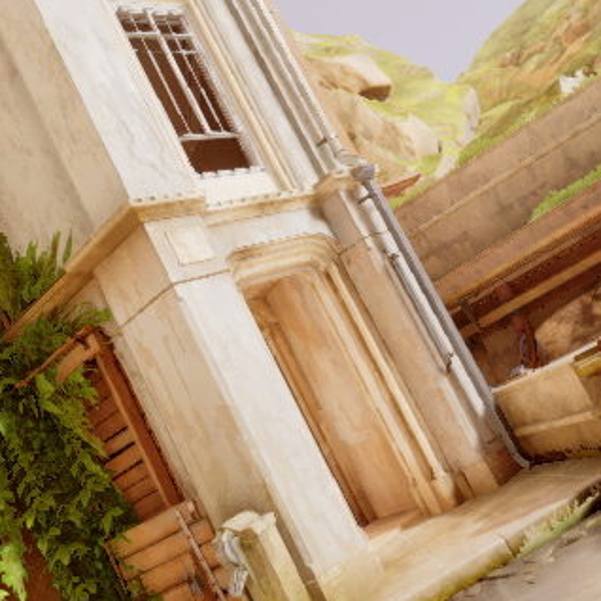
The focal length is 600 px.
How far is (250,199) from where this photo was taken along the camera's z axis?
756 cm

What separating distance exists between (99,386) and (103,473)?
1.04 m

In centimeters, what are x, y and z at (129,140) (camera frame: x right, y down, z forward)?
(-186, -175, 712)

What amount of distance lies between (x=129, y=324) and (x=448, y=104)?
620 inches

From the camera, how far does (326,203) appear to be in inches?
324

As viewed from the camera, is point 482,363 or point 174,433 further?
point 482,363

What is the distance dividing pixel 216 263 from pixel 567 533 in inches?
173

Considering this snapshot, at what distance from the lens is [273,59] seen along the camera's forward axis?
351 inches

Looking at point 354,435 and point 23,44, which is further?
point 354,435

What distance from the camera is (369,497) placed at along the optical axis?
922 centimetres

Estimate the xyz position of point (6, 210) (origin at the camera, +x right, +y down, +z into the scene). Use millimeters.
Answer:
(-3707, -1120, 8331)

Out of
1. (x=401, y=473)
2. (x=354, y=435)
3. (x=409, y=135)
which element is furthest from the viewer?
(x=409, y=135)

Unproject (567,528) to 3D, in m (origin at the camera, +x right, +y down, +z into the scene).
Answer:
(2.38, 2.03, 5.04)

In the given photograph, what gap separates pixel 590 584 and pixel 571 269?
527 centimetres

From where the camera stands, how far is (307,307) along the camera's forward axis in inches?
364

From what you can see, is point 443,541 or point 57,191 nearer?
point 443,541

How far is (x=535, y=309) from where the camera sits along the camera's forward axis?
888 cm

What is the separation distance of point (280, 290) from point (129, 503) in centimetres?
385

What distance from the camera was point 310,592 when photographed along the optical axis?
221 inches

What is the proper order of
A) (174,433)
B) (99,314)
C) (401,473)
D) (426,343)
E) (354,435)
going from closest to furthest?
(174,433), (99,314), (426,343), (401,473), (354,435)

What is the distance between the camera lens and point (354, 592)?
5678mm

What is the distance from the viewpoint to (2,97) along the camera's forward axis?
8.14 metres

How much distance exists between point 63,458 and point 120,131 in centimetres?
396
